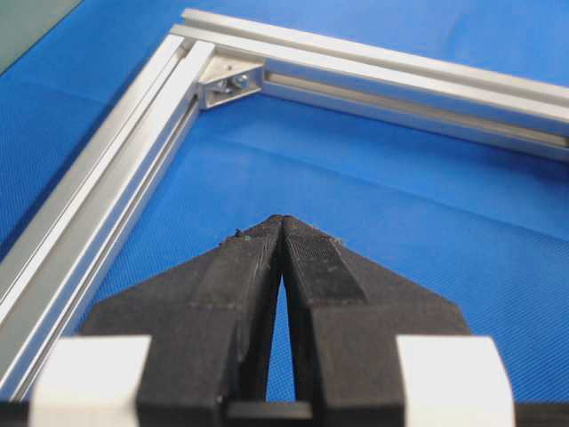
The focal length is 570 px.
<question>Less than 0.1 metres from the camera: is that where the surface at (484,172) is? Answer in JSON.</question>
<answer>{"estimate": false}</answer>
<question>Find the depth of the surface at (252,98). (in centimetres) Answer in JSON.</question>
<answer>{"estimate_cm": 33.4}</answer>
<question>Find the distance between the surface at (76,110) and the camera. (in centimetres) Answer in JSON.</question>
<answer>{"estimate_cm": 32.0}</answer>
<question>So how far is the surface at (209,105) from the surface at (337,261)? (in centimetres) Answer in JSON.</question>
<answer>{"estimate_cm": 23.2}</answer>
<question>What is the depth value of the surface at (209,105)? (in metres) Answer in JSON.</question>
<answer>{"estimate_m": 0.318}</answer>
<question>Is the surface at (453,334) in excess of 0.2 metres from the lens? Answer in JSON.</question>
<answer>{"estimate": false}</answer>
